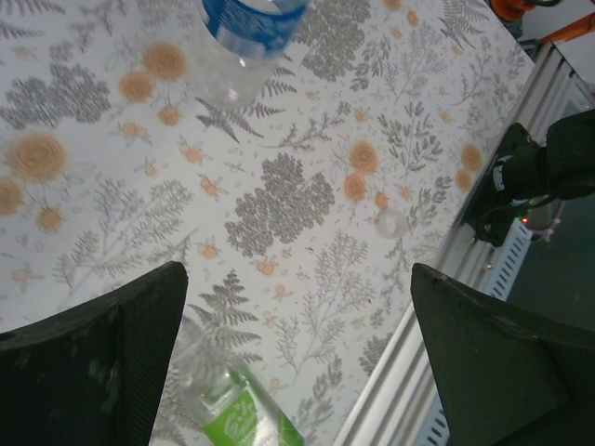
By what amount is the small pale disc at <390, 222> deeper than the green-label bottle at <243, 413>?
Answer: 156 mm behind.
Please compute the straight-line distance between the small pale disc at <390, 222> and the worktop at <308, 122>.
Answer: Roughly 152 mm.
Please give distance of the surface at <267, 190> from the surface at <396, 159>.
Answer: Looks like 178 mm.
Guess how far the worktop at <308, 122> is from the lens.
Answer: The worktop at <308, 122> sits about 411 mm away.
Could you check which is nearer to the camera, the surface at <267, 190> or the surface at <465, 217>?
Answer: That would be the surface at <267, 190>.
